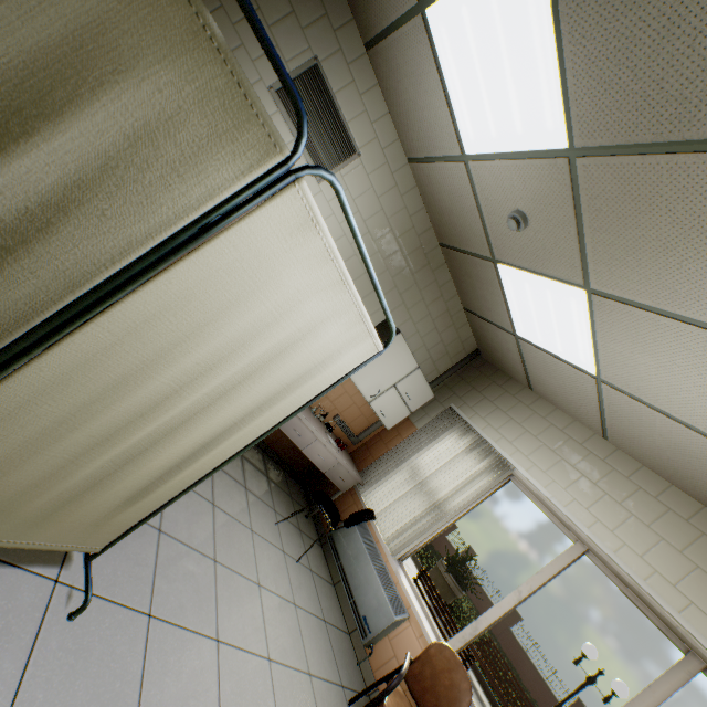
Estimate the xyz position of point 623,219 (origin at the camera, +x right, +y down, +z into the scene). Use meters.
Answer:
(1.55, -0.77, 2.02)

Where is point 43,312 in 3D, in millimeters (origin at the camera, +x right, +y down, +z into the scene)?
(-741, -99, 846)

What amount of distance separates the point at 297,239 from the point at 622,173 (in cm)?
190

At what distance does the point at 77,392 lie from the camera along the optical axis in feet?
3.27

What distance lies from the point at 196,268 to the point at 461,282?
3.89m

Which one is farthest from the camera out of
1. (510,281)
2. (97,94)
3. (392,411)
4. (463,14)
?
(392,411)

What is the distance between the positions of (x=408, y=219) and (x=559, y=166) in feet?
6.49

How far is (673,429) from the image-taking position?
2.72 m

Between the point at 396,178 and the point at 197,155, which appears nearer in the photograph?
the point at 197,155

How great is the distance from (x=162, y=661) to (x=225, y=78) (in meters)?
2.32

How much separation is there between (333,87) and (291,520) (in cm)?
443

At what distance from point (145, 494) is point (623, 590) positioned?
148 inches

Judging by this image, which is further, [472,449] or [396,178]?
[472,449]

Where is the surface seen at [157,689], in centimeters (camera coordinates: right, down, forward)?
(-87, 149, 156)

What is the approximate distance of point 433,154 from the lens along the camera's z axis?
3223 mm

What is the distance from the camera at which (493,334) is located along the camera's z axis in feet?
14.7

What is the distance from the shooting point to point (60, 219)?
0.79 meters

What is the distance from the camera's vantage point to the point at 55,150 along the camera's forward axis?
74 centimetres

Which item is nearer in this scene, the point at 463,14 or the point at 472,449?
the point at 463,14

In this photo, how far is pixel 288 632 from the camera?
8.78 feet

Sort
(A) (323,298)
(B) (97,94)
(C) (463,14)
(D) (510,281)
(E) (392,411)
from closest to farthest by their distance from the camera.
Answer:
(B) (97,94), (A) (323,298), (C) (463,14), (D) (510,281), (E) (392,411)

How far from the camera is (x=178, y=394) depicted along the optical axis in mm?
1164

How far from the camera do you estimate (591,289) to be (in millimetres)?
2590
